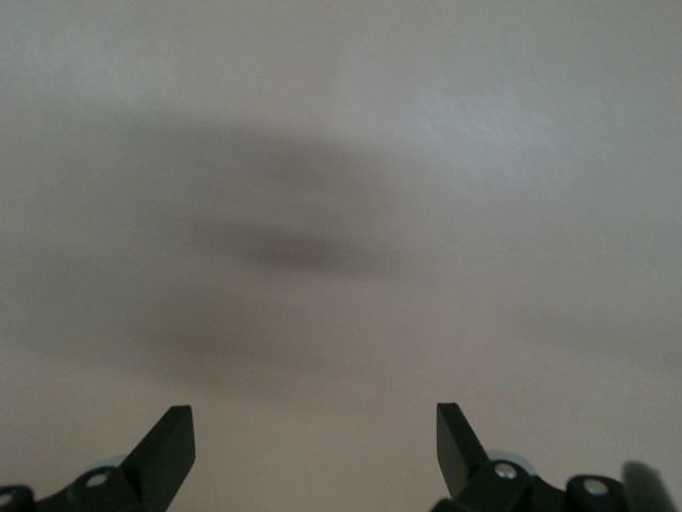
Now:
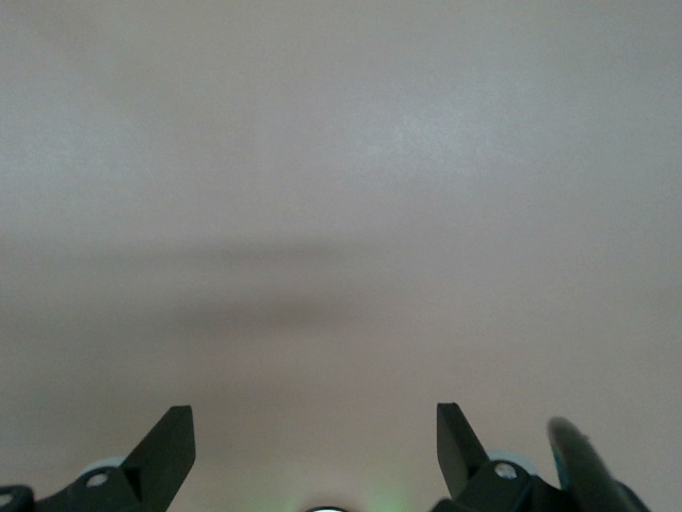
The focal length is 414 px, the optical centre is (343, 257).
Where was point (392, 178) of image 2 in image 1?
[499, 279]
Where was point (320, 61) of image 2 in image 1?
[442, 79]
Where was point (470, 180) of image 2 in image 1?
[611, 309]
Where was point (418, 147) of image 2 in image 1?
[551, 245]
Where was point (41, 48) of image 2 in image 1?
out of view
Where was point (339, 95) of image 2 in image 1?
[456, 139]
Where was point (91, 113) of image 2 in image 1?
[73, 75]
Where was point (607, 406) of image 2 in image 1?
out of view
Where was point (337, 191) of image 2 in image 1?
[413, 276]
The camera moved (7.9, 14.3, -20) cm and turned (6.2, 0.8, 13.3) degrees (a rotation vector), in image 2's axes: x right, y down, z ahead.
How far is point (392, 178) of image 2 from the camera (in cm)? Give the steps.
In image 1: (499, 279)
Lens distortion: small
Without the rotation = (499, 279) rotated by (-6.2, -0.8, -13.3) degrees = (500, 288)
Disparity in y = 288 - 178 = 110 px
Pixels from centre = 288 - 257 = 31 px
Depth = (focal length · move down - pixels from centre · move ahead) / disparity = (414 · 14.3 - 31 · (-20)) / 110 = (5920.2 - (-620)) / 110 = 6540.2 / 110 = 59.5 cm
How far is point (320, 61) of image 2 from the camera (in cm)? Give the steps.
In image 1: (442, 79)
Lens distortion: small
Without the rotation = (442, 79) rotated by (-6.2, -0.8, -13.3) degrees = (395, 114)
Disparity in x = 395 - 320 = 75 px
Pixels from centre = 395 - 343 = 52 px
Depth = (focal length · move right - pixels from centre · move ahead) / disparity = (414 · 7.9 - 52 · (-20)) / 75 = (3270.6 - (-1040)) / 75 = 4310.6 / 75 = 57.5 cm
